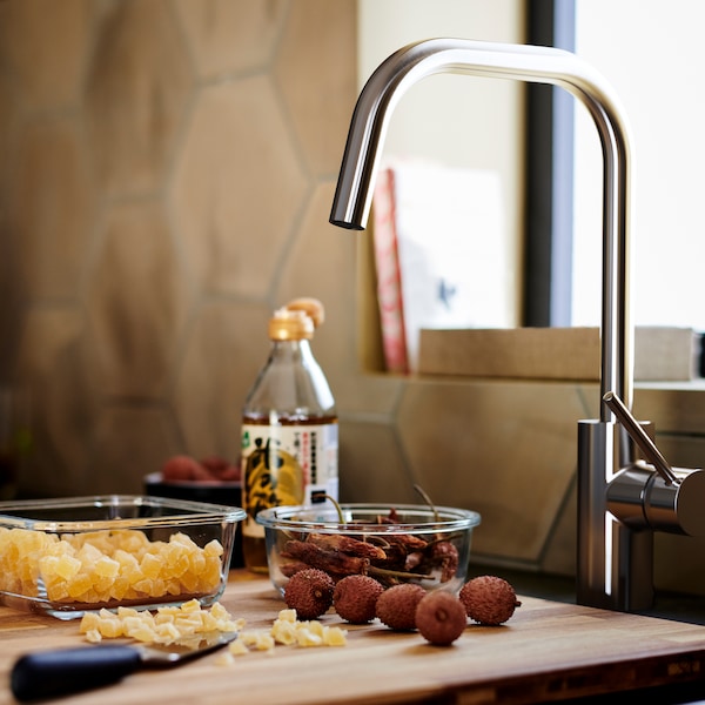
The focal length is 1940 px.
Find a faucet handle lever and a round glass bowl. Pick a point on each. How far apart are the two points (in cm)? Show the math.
Faucet handle lever: at (640, 437), depth ≈ 130.1 cm
Round glass bowl: at (370, 543), depth ≈ 131.9 cm
Offset across the image ≈ 19.6 cm
Depth offset = 131.9 − 130.1 = 1.8 cm
Distance = √(offset across the image² + depth offset²) = √(19.6² + 1.8²) = 19.7 cm
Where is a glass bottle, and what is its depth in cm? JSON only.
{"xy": [287, 428], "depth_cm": 148.2}
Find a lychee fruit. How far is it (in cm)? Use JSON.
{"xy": [489, 599], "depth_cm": 125.7}
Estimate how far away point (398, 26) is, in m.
1.706
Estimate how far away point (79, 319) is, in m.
2.157
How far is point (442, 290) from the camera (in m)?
1.730
